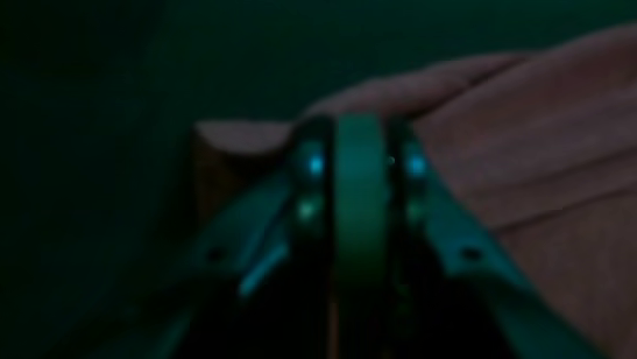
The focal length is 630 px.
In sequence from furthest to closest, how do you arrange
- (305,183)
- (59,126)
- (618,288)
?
1. (618,288)
2. (59,126)
3. (305,183)

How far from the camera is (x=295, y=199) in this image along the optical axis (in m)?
0.098

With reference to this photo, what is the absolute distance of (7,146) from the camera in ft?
0.808

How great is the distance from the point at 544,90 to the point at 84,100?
20.0cm

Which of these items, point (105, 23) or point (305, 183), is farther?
point (105, 23)

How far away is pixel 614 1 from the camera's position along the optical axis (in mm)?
310

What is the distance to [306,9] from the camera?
27.5 centimetres

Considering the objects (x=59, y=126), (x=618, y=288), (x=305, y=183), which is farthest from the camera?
(x=618, y=288)

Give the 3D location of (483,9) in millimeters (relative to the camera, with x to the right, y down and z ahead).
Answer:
(77, -79, 293)

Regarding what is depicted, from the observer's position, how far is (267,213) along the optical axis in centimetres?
9.5

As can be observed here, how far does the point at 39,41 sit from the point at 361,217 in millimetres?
200

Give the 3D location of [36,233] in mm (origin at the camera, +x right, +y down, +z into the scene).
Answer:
(-106, 21, 245)

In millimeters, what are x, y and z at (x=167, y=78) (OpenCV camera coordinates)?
(-61, -41, 260)

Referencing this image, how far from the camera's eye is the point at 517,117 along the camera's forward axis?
0.286 metres

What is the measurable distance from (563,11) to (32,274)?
10.30 inches

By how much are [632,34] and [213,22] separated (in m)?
0.201

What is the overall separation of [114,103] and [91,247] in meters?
0.057

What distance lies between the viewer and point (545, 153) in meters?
0.290

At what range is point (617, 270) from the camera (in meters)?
0.302

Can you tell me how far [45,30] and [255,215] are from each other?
196 mm

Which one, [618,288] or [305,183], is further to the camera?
[618,288]

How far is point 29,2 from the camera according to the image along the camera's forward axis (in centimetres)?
25.4
